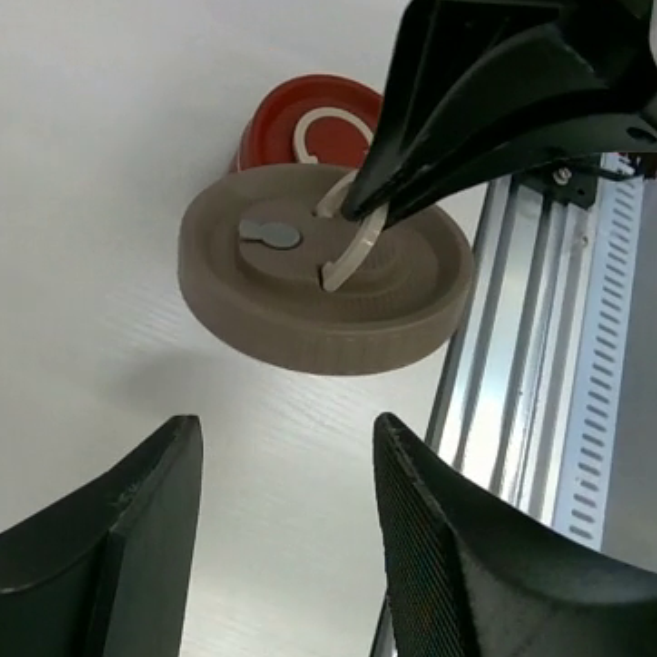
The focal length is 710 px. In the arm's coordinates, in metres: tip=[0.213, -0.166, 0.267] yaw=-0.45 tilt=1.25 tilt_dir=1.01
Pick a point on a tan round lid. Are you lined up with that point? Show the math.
Tan round lid: at (254, 242)
Spot straight below the gripper: (142, 538)
Error right in the picture ≈ 0.017 m
Error up in the picture ≈ 0.096 m
Picture right, in the arm's axes = (cos(yaw), sin(yaw)) = (cos(-0.45), sin(-0.45)) = (0.900, -0.435)
Picture up, in the arm's axes = (-sin(yaw), cos(yaw)) = (0.435, 0.900)
Move = error right × picture right + error up × picture up = 0.017 × (0.900, -0.435) + 0.096 × (0.435, 0.900) = (0.057, 0.079) m
New position = tip + move = (0.213, -0.166) + (0.057, 0.079) = (0.270, -0.087) m
Distance to move = √(0.057² + 0.079²) = 0.097 m
Lined up (within 0.02 m)? 0.097 ≥ 0.02, so no
